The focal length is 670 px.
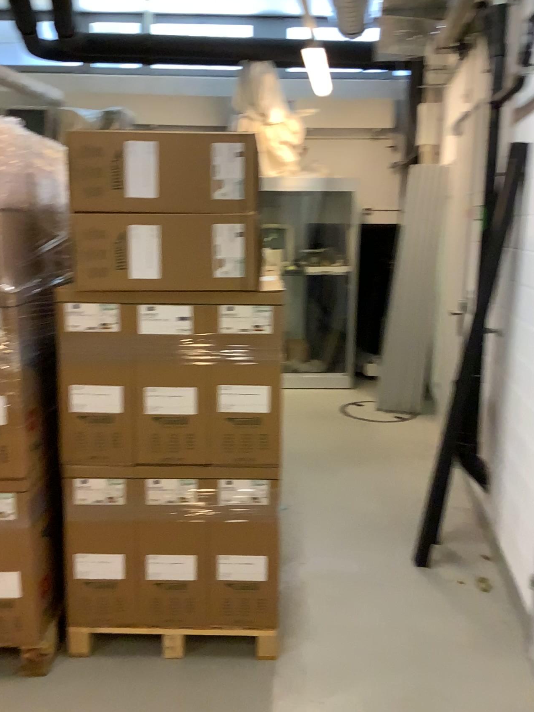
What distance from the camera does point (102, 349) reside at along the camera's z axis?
2279mm

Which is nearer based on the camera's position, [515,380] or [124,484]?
[124,484]

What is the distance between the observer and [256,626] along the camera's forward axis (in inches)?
98.6

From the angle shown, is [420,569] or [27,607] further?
[420,569]

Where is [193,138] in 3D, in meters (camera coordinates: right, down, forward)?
(-0.24, -0.70, 2.14)

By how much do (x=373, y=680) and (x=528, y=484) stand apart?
96cm

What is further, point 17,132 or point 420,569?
point 420,569

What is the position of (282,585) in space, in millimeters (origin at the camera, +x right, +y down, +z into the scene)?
(67, 1010, 2977)

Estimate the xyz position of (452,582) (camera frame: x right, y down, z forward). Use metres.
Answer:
(0.83, 1.01, 3.04)

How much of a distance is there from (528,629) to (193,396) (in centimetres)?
161

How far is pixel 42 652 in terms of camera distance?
244 cm

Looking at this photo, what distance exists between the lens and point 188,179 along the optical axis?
2.16m

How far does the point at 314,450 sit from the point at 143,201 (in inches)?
114

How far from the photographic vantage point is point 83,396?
232cm

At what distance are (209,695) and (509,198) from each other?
8.20 ft

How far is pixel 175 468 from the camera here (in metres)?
2.36

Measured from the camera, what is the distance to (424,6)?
4.19 m

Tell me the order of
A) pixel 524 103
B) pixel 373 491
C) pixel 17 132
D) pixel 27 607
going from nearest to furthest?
pixel 17 132
pixel 27 607
pixel 524 103
pixel 373 491

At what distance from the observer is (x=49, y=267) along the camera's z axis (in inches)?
90.8

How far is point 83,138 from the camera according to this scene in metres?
2.15

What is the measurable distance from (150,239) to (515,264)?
6.03 feet

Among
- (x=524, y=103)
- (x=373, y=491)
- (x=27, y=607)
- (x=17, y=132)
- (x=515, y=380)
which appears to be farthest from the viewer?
(x=373, y=491)

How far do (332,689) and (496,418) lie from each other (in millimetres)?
1588
